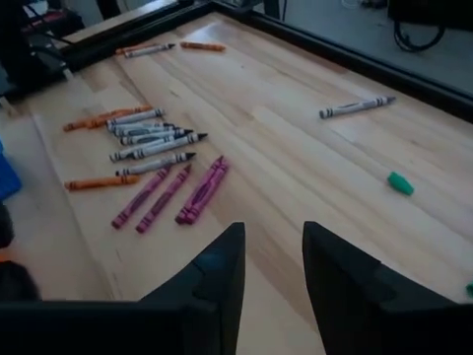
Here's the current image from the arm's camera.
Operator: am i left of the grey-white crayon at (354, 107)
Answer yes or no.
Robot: Yes
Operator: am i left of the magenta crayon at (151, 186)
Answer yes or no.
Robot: No
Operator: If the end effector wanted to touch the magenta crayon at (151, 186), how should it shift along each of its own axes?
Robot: Left: 10.8 cm / down: 7.2 cm / forward: 21.8 cm
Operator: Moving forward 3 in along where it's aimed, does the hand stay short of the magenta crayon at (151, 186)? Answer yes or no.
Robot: Yes
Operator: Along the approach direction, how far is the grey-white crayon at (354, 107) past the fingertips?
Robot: Around 28.6 cm
